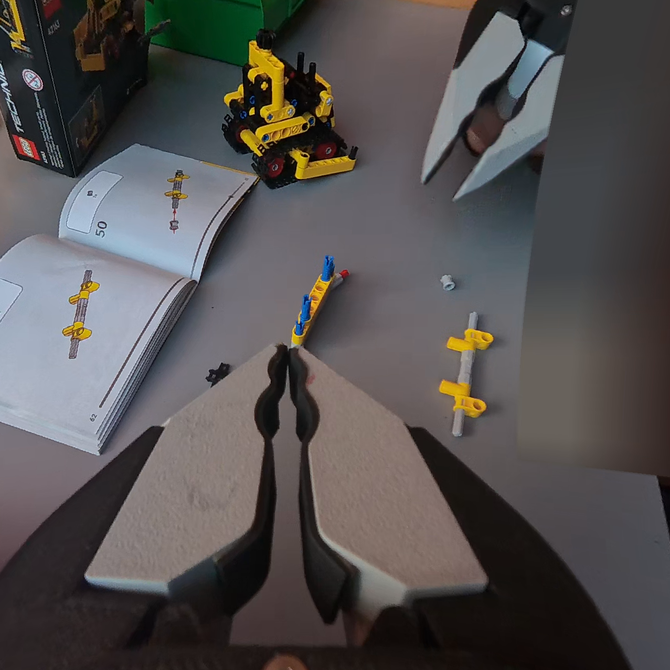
true distance the point at [274, 607] to the point at [288, 529]: 33 mm.
true distance the point at [188, 273] to the point at [319, 180]: 137 mm.
true distance the point at [105, 225] to the point at [455, 262]: 234 mm.
the point at [41, 326]/the point at [105, 225] farther from lens: The point at [105, 225].
more distant: the point at [274, 607] or the point at [319, 180]: The point at [319, 180].
depth reading for the point at [188, 273]: 267 mm.
the point at [455, 262] z-depth: 312 mm.
camera depth of the point at [288, 529]: 188 mm.
